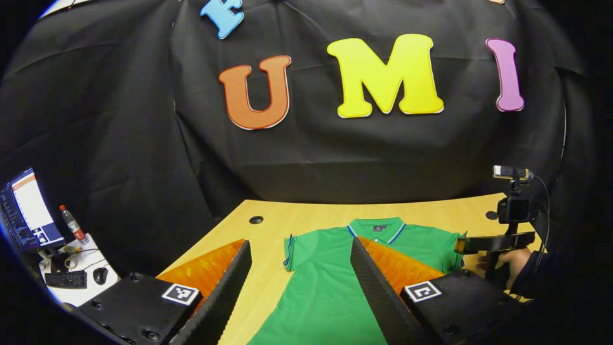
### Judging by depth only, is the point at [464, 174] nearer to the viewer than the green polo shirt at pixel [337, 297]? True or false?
false

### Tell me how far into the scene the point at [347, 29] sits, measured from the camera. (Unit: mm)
524 mm

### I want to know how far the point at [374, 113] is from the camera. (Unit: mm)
600 mm

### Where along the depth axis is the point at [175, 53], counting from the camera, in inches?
27 in

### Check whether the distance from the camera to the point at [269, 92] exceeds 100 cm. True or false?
false

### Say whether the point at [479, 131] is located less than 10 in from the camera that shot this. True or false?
false

